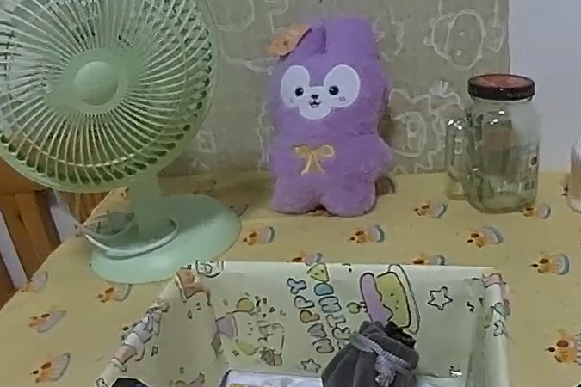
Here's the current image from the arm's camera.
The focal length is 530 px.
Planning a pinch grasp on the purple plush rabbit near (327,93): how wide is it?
approximately 0.120 meters
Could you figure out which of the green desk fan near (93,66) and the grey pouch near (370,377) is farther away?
the green desk fan
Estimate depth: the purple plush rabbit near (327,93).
approximately 0.550 meters
